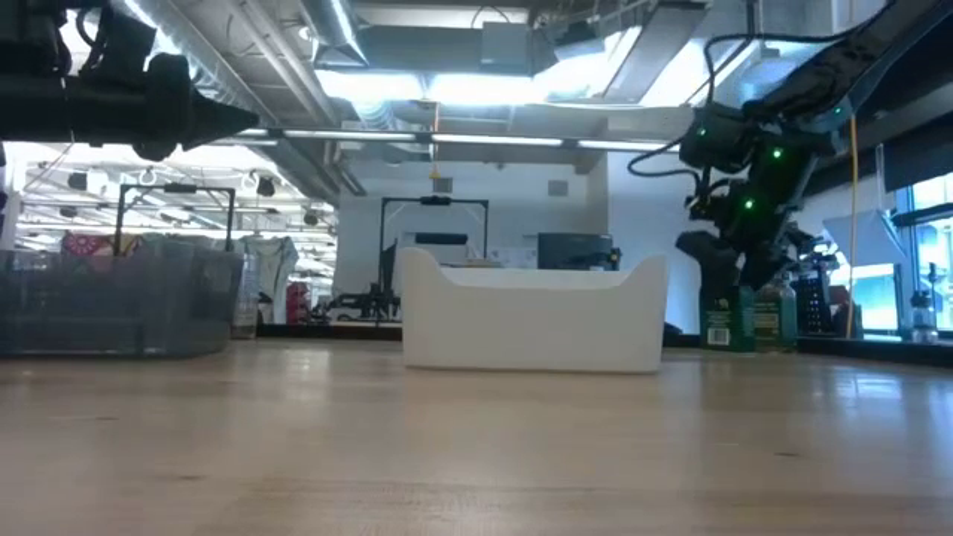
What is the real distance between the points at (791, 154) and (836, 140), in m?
0.040
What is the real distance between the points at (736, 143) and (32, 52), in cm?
66.5
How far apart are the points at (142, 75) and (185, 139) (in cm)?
7.0
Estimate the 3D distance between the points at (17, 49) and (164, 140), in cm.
11.9
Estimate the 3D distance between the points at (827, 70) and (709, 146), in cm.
12.2
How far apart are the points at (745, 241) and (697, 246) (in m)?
0.068
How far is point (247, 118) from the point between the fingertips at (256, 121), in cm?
1.4
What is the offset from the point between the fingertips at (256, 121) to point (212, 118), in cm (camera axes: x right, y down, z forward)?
-2.6, 0.9, -3.9
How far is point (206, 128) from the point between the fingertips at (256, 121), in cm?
5.9
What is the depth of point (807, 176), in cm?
50.4
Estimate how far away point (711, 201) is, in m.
0.572
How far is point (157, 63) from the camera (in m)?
0.386
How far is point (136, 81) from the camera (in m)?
0.430
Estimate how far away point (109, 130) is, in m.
0.427
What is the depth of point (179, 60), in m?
0.395
